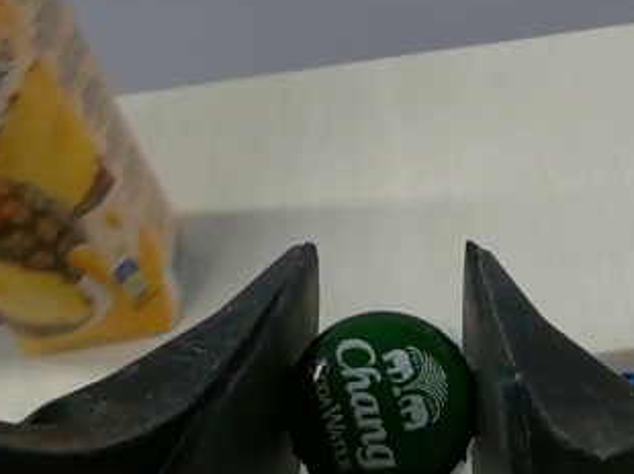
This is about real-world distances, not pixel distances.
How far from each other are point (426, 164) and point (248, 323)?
11.67 inches

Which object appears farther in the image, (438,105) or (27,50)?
(438,105)

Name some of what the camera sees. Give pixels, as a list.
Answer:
- clear held bottle [383, 405]

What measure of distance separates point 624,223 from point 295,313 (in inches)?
10.41

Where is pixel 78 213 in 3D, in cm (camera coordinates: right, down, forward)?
(-8.4, -0.9, 29.9)

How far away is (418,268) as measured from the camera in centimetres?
35.5

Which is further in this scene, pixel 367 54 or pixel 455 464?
pixel 367 54

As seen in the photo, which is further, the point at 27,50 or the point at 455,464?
the point at 27,50

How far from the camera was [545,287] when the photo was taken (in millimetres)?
335

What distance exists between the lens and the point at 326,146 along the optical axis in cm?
41.3

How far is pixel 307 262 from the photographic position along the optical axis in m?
0.136

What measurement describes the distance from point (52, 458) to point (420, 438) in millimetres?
73

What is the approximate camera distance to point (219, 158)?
1.382ft

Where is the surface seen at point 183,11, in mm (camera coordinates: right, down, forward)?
(-93, -159, 566)

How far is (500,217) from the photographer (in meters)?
0.362

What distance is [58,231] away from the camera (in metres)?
0.298

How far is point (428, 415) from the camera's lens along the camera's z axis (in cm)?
11.4

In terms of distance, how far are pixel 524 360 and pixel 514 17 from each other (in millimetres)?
486
